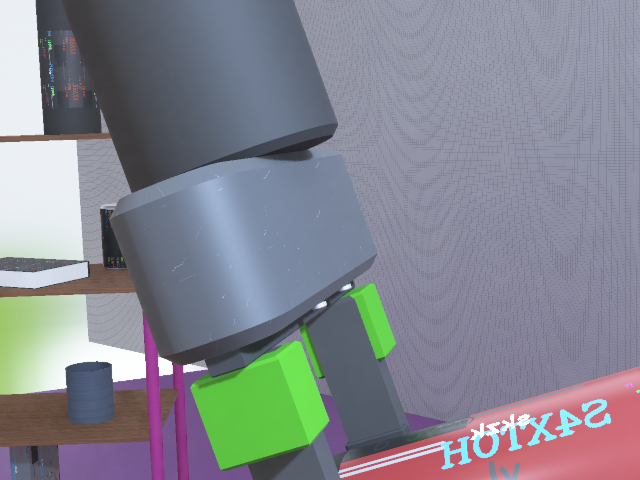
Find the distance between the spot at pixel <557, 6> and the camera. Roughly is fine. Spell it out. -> three hundred fifty centimetres
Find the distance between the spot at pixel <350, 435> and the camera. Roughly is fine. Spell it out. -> thirty-nine centimetres
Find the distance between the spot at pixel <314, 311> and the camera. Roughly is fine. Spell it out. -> thirty-five centimetres
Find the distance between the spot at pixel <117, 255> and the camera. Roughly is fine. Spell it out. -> one hundred seventy-five centimetres
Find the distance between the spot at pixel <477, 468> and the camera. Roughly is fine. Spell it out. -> thirty-one centimetres
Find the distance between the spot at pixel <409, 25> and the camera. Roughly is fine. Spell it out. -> three hundred ninety-five centimetres
